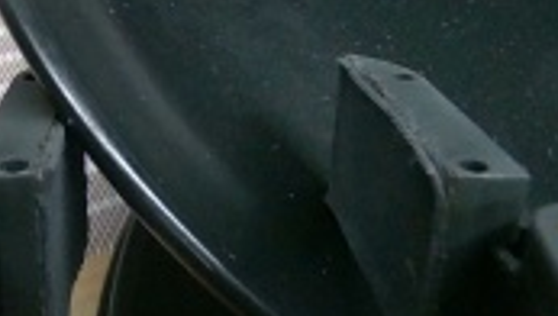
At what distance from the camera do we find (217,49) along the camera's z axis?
119 mm

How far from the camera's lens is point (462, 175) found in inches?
2.95

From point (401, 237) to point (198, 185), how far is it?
27 mm

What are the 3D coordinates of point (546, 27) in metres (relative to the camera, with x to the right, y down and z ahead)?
(0.064, -0.033, 0.184)

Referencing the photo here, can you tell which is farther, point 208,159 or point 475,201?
point 208,159

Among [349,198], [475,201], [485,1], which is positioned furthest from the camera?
[485,1]

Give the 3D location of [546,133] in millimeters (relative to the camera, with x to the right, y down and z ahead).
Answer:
(57, -6, 166)

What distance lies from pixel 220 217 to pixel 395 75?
0.098 ft

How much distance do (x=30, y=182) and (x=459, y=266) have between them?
0.045m

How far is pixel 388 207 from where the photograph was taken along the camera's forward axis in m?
0.087

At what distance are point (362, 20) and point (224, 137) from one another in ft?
0.203

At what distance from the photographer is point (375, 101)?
89 millimetres

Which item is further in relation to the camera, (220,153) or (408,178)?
(220,153)

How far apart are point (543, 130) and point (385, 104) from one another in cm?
9.0

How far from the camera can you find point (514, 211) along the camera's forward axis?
78 millimetres

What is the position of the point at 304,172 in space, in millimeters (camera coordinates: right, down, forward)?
(3, 2, 112)

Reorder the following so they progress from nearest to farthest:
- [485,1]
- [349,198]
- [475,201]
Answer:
[475,201], [349,198], [485,1]

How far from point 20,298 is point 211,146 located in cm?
3.7

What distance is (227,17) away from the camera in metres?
0.127

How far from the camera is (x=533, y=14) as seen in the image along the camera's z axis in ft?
0.604

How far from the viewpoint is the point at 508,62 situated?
175 mm

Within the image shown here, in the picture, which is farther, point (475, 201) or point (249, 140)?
point (249, 140)

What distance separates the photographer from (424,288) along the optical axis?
7.9 centimetres
